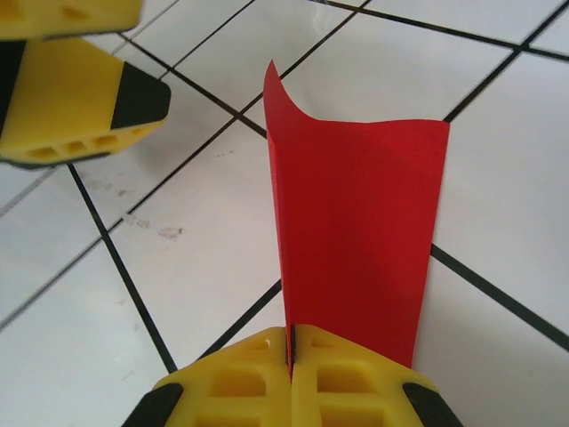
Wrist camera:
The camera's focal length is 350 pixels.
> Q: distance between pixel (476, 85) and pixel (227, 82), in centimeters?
About 14.5 cm
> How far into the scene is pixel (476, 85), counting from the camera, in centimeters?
About 15.3 cm
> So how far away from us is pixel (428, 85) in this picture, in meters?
About 0.162 m
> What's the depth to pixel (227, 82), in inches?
About 8.9 in
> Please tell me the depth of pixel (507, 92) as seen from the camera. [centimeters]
About 14.5 cm
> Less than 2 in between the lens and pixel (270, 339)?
No
